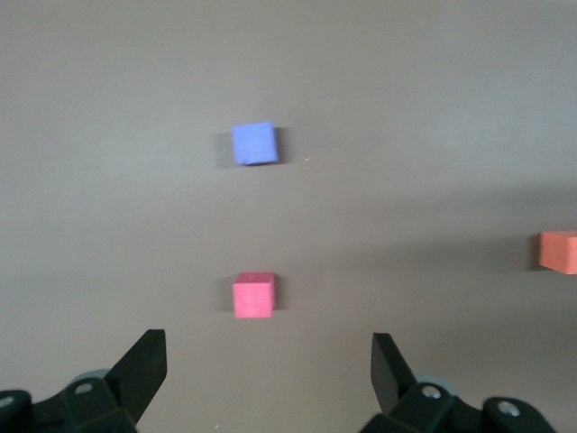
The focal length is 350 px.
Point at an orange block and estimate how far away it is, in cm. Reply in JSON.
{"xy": [559, 252], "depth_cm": 56.0}
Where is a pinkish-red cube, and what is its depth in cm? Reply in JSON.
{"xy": [253, 296], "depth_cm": 56.8}
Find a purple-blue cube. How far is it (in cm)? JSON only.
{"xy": [253, 143], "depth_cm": 53.2}
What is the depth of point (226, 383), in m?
0.652
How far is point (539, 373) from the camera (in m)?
0.631
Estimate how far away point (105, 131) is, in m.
0.595
